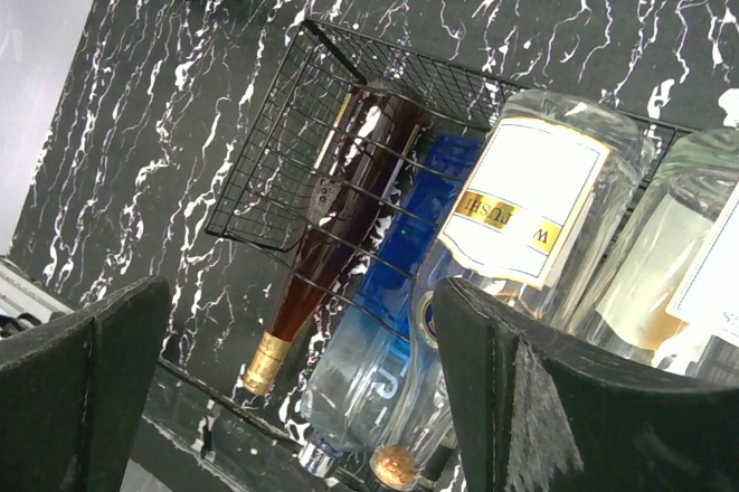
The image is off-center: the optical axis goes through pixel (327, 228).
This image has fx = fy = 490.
<question>Report x, y, z in cm for the bottle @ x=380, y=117, relative to the camera, with axes x right, y down, z forward.</question>
<answer>(4.8, -9.9, 43.2)</answer>
